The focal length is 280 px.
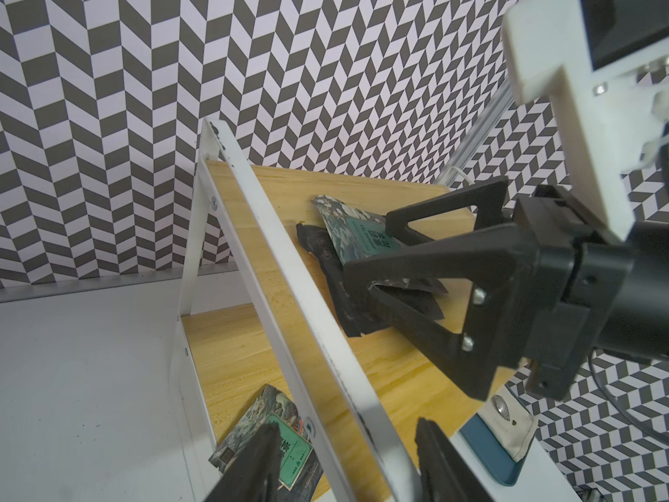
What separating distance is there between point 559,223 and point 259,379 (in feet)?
0.84

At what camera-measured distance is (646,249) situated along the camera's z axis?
11.0cm

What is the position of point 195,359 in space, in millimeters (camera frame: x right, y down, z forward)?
(-129, 94, 252)

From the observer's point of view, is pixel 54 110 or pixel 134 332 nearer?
pixel 54 110

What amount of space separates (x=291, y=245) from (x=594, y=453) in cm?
84.4

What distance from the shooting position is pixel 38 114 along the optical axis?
273mm

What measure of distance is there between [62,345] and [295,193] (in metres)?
0.38

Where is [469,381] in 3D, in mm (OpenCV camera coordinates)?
(60, 54, 124)

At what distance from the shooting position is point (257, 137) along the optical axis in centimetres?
41.5

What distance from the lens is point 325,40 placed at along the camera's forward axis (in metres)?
0.37

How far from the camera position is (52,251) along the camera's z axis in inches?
14.40

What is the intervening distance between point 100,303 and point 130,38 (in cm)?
32.7

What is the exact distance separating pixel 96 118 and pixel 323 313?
0.35 m

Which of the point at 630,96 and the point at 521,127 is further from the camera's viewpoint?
the point at 521,127

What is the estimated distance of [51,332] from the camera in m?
0.35

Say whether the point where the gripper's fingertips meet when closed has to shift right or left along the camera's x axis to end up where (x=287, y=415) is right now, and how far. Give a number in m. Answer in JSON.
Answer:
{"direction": "left", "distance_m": 0.042}

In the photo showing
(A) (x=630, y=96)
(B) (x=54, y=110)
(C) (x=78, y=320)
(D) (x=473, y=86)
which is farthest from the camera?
(D) (x=473, y=86)

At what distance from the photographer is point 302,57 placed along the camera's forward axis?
14.63 inches

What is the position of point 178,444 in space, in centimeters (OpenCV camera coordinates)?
(-19.1, 22.1, 32.8)

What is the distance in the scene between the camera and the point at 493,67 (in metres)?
0.58

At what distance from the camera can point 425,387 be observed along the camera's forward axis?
148mm

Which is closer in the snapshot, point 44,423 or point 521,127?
point 44,423

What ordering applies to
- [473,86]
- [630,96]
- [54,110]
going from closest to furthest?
[630,96], [54,110], [473,86]

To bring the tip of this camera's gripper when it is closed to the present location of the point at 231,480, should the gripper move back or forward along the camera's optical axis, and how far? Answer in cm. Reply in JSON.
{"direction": "back", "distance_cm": 3.0}

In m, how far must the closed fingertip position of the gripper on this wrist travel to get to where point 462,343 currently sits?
0.07

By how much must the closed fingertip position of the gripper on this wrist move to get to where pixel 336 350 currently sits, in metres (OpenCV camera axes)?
(0.003, -0.017, 0.015)

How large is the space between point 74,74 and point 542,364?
0.42 metres
